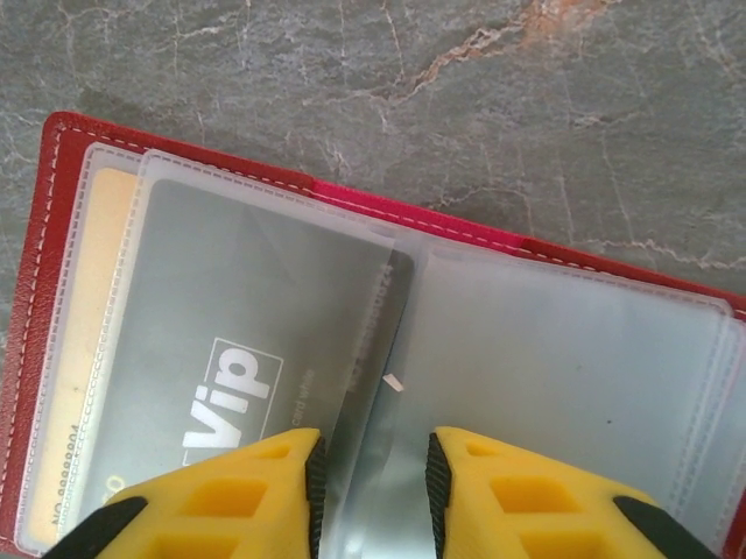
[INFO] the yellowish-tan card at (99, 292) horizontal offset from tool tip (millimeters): left: 60
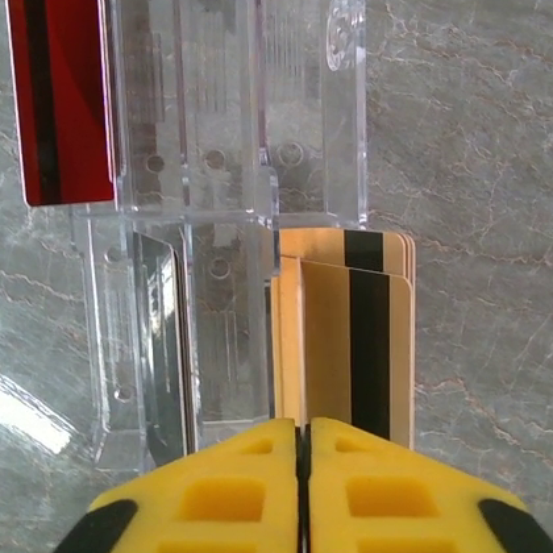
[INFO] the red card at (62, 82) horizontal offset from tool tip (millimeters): left: 83
